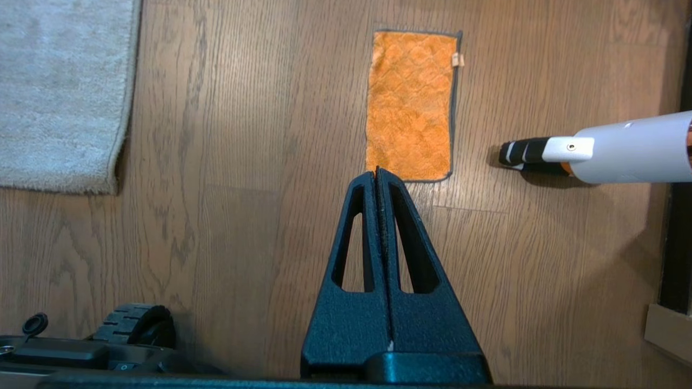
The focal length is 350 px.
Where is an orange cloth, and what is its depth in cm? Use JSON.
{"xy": [412, 87], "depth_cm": 56.5}
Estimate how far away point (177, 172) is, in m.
0.584
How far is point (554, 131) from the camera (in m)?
0.567
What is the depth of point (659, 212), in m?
0.561
